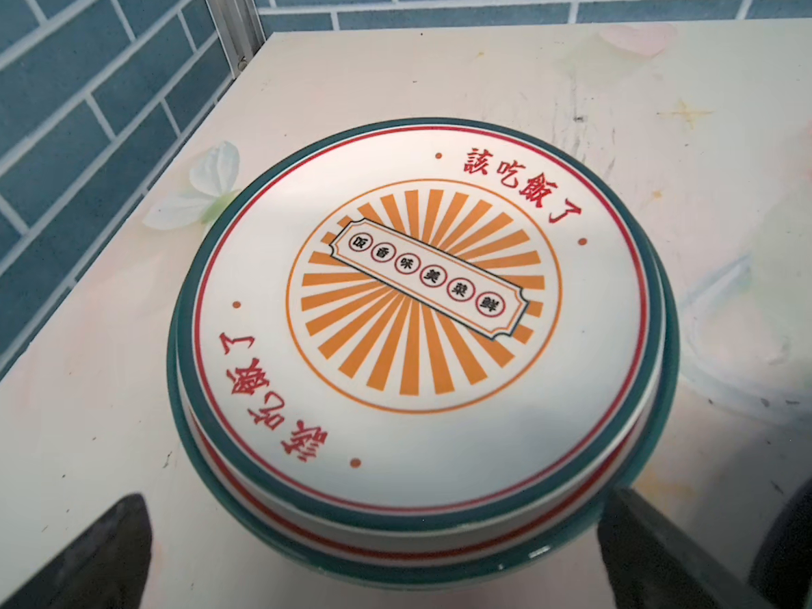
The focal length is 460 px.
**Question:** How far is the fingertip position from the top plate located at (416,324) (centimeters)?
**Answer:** 8.6

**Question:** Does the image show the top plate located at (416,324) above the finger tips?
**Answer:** yes

